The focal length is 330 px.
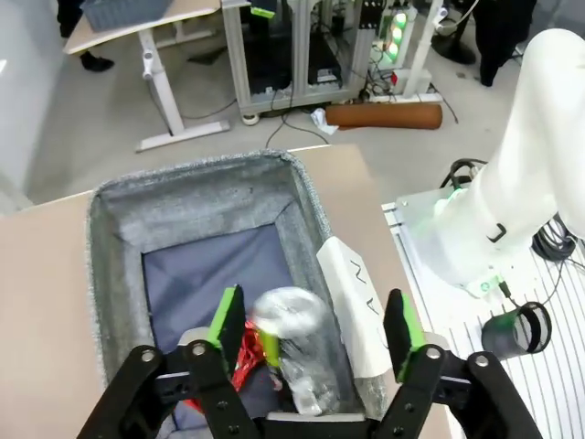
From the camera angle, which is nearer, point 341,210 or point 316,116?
point 341,210

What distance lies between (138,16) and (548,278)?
4.657 ft

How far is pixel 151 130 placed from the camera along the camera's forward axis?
1.570 m

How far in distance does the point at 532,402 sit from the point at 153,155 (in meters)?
1.672

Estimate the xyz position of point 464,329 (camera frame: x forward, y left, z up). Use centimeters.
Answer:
(47.4, -28.2, -17.2)

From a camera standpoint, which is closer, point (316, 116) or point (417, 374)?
point (417, 374)

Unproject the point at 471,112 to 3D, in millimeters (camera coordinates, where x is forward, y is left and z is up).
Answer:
(1715, -1075, 675)

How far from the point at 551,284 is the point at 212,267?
0.627 meters

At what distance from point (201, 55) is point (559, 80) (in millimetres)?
2066

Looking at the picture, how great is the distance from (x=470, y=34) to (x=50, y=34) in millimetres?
3190

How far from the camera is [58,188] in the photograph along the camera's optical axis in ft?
4.588

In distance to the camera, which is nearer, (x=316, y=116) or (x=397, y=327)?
(x=397, y=327)

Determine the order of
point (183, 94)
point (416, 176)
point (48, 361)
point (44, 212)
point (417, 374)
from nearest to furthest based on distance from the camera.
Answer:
point (417, 374), point (48, 361), point (44, 212), point (416, 176), point (183, 94)

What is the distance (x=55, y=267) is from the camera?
14.33 inches

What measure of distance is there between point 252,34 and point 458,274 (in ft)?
4.776

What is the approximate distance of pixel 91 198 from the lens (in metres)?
0.281

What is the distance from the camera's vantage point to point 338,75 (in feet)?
4.913

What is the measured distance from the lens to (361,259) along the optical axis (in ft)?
1.200

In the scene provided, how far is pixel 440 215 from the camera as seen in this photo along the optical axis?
0.491 meters

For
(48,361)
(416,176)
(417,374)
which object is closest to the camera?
(417,374)

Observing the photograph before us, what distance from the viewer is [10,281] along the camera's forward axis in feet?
1.147

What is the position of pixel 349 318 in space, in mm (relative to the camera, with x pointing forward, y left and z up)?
(269, -48, -80)

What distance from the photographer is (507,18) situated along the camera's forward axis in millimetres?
1321
